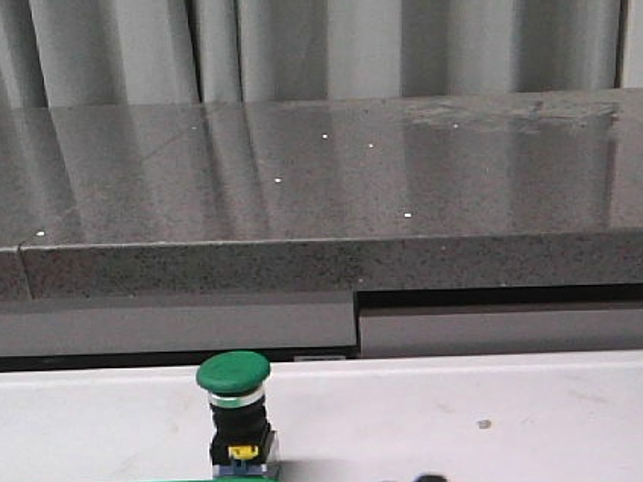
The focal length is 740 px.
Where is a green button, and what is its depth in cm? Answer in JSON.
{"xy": [229, 373], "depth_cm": 39.3}
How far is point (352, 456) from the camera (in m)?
0.453
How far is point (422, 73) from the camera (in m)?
1.090
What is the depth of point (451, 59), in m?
1.110
